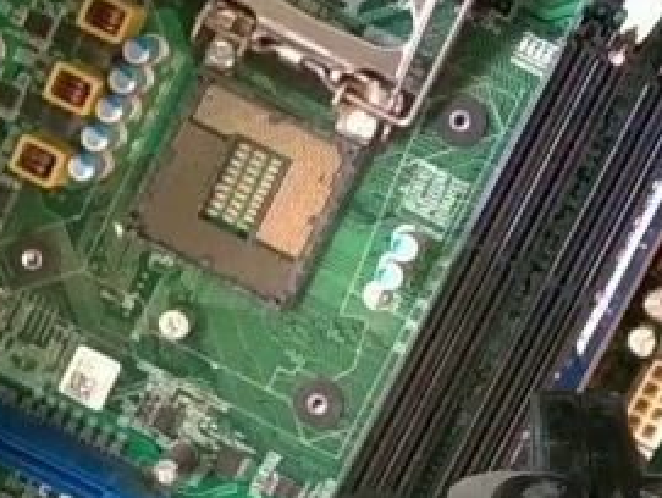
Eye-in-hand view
Prompt: Now determine: point (626,206) or point (25,242), which is farther from the camera?
Response: point (25,242)

Prompt: Tell me how far it is between point (10,294) and point (323,382). Measure in cm. No need to be exact.
Response: 8 cm

Prompt: Answer this for the image: point (10,294) closer to the camera than point (658,421)? Reply YES or NO.
Response: NO

Prompt: How far into the scene is point (399,311), counting from the camera (cm)? No need to be exact.
Response: 23 cm

Prompt: Depth of point (323,382) from the viewer (cm)? No need to be exact.
Response: 24 cm

Prompt: Give an estimate of the distance between point (296,230) and point (399,311). Measure in cm. No need to be exact.
Response: 3 cm

Prompt: Depth of point (296,230) from the viewer (cm)? No need to be exact.
Response: 23 cm

